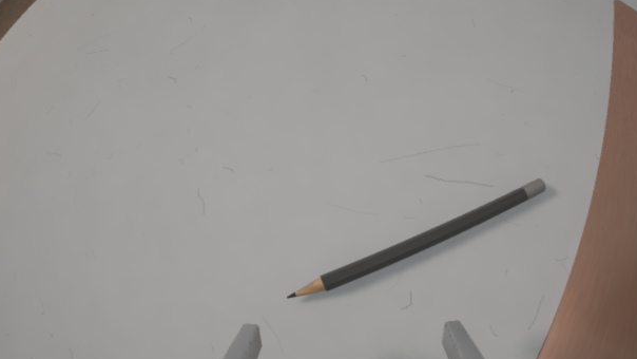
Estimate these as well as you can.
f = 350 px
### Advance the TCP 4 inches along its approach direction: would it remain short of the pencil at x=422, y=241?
No.

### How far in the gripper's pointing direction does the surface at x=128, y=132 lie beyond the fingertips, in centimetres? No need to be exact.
10

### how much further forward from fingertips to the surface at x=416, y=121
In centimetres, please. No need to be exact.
9

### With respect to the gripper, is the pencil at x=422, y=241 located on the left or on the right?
right

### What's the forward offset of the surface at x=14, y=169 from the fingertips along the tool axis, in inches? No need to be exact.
4

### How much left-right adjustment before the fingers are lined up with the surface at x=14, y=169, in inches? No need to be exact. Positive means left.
11

